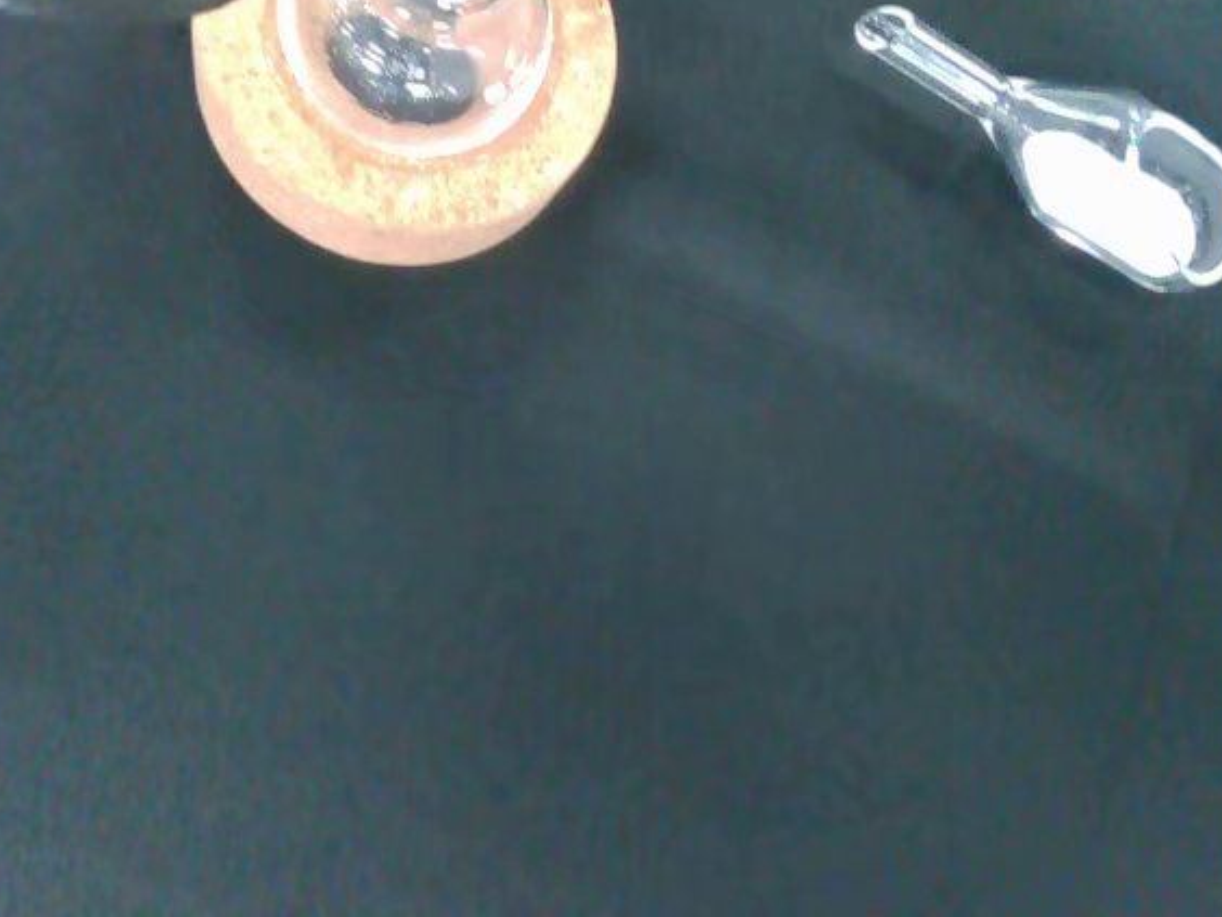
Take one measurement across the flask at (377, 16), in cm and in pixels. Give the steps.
Actual size ≈ 4.9 cm
Edges: (278, 16), (551, 16)
Size in pixels = 551 - 278 = 273 px
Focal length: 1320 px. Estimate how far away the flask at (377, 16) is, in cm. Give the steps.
Depth = focal length · actual size / size in pixels = 1320 · 4.9 / 273 = 23.7 cm
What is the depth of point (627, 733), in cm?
27.2
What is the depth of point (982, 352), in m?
0.311
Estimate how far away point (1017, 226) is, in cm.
31.9
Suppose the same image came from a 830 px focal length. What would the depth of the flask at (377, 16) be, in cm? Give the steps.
Depth = focal length · actual size / size in pixels = 830 · 4.9 / 273 = 14.9 cm
